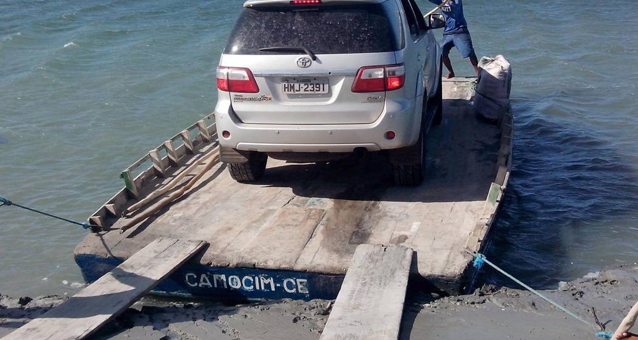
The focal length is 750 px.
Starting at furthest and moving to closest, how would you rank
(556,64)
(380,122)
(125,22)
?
(125,22) > (556,64) > (380,122)

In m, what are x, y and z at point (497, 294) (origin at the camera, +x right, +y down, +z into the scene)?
(1.37, 0.96, 5.84)

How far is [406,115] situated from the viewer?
256 inches

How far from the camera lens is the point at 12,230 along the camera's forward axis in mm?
8717

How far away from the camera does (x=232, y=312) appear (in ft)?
18.4

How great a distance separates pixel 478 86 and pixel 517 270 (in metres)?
3.16

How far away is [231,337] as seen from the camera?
523 centimetres

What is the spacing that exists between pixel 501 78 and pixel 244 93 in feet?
12.9

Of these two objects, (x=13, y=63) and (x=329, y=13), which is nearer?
(x=329, y=13)

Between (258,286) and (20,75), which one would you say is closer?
(258,286)

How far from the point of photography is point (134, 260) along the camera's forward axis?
5.92 meters

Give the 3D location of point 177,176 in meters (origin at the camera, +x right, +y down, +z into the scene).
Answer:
(-1.46, 0.06, 7.74)

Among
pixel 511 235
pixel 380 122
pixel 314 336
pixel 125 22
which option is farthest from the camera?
pixel 125 22

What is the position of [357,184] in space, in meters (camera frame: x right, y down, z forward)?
(0.38, 0.14, 7.33)

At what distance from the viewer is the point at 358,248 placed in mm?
5901

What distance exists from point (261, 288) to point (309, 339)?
32.4 inches

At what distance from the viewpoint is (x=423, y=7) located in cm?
2713

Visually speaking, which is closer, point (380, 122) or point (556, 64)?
point (380, 122)

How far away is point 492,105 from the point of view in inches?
363

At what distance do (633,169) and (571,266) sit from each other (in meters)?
3.27

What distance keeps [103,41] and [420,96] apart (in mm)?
16102

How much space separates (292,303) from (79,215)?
4.27 m

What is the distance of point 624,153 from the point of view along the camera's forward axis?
10.5 m
